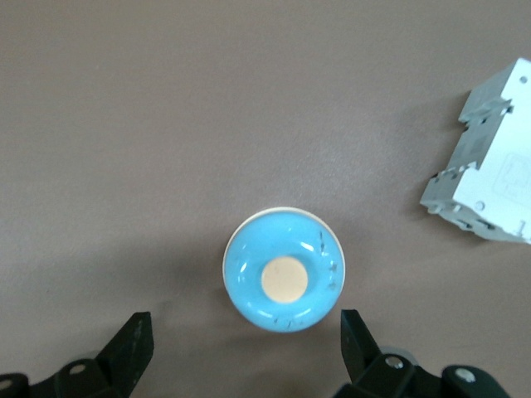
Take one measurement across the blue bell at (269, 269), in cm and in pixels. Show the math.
Real span ≈ 5.6 cm
Opposite edges: (223, 269), (344, 269)
Span in the image = 344 - 223 = 121 px
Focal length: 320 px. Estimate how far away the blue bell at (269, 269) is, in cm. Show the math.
Distance from the camera = focal length · real span / span in the image = 320 · 5.6 / 121 = 14.8 cm
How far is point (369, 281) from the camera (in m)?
0.175
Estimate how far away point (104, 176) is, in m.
0.182
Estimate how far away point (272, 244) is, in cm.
14.1
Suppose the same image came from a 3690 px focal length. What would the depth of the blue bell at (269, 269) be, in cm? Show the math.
Distance from the camera = focal length · real span / span in the image = 3690 · 5.6 / 121 = 170.8 cm
